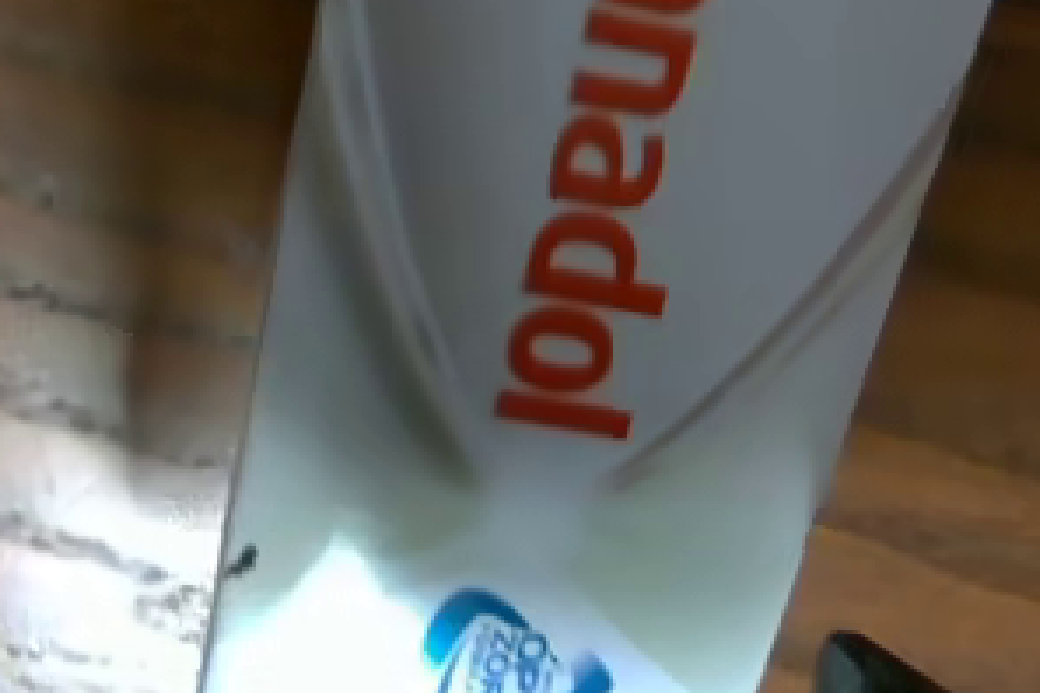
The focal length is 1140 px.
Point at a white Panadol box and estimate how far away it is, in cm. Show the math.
Position in the image: (632, 309)
Edge pixels: (268, 317), (844, 416)
Span in the image = sqrt((844 - 268)**2 + (416 - 317)**2) = 584 px
True span ~ 4.9 cm
Depth = focal length * true span / span in the image = 1140 * 4.9 / 584 = 9.6 cm
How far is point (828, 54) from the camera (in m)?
0.086
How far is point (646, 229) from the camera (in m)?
0.089
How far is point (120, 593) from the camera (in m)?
0.127
